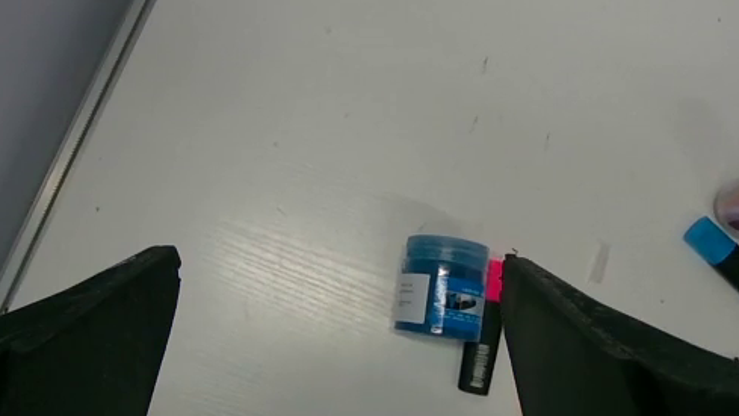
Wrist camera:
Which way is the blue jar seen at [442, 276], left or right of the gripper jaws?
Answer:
right
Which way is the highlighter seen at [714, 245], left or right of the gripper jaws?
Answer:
right
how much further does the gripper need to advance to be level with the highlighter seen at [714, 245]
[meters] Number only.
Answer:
0.197
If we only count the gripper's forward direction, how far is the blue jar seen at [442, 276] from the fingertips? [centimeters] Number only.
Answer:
14.5
